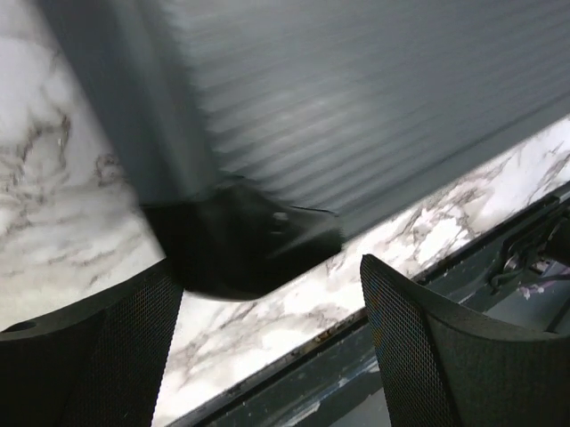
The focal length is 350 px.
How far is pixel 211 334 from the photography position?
0.242 meters

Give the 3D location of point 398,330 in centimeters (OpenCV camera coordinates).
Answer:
(3.1, 3.2, 9.8)

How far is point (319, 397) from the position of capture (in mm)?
348

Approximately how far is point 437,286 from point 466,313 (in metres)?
0.319

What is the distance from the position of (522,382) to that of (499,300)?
50.1 cm

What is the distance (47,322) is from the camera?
7.8 cm

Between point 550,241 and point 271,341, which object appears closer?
point 271,341

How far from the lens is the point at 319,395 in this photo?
34.8cm

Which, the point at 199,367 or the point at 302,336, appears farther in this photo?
the point at 302,336

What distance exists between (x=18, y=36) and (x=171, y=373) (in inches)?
8.17

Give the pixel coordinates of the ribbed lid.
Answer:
(356,107)

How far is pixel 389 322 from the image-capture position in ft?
0.348

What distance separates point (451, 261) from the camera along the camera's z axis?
0.371m

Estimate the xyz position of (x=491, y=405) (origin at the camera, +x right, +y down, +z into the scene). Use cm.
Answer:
(3.5, 3.2, 5.9)

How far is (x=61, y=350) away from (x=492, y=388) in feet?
0.259

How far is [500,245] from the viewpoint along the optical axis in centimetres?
40.8

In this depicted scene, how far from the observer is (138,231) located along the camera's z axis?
0.184 m

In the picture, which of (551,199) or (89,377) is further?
(551,199)
